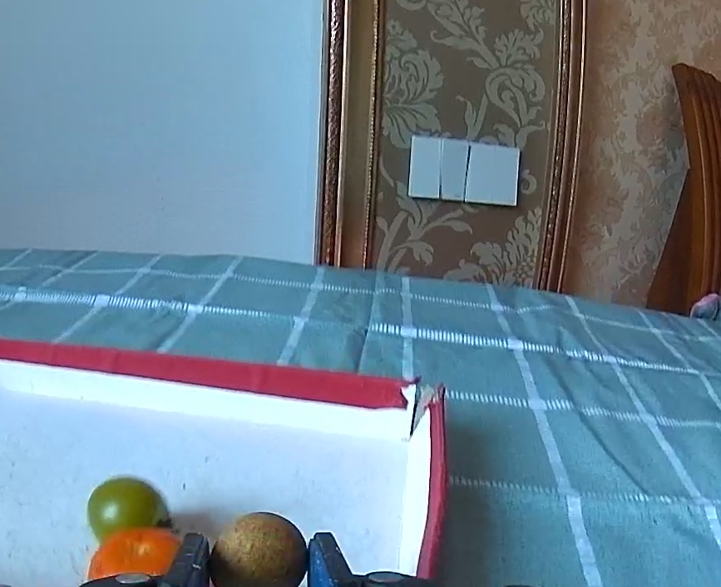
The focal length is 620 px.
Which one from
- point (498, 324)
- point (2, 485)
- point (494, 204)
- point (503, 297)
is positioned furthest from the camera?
point (494, 204)

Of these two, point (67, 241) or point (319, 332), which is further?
point (67, 241)

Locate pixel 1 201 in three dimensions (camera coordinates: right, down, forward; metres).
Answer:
(-0.540, -0.161, 0.839)

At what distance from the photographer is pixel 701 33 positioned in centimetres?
98.6

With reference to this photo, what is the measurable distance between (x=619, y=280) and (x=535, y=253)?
0.23 metres

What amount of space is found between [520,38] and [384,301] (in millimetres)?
544

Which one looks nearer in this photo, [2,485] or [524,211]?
[2,485]

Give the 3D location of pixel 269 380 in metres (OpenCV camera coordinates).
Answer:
(-0.051, 0.048, 0.342)

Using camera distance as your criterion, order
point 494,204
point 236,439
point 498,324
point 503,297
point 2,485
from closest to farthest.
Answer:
1. point 2,485
2. point 236,439
3. point 498,324
4. point 503,297
5. point 494,204

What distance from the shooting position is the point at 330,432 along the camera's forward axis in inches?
13.22

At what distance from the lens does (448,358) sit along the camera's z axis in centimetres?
47.0

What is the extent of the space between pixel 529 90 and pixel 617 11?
27.3 centimetres

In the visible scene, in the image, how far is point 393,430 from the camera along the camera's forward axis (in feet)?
1.10

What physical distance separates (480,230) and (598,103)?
0.33 meters

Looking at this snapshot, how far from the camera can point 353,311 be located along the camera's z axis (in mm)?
547

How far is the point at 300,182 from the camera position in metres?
0.89

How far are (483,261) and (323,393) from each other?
0.66m

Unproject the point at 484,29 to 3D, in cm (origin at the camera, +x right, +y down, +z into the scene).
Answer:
(19.2, -39.2, 85.4)

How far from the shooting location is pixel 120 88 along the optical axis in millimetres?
825

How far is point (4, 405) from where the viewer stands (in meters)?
0.33

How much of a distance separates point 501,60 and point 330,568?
0.90 metres

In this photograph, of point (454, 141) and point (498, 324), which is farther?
point (454, 141)

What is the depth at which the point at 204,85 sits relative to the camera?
33.12 inches
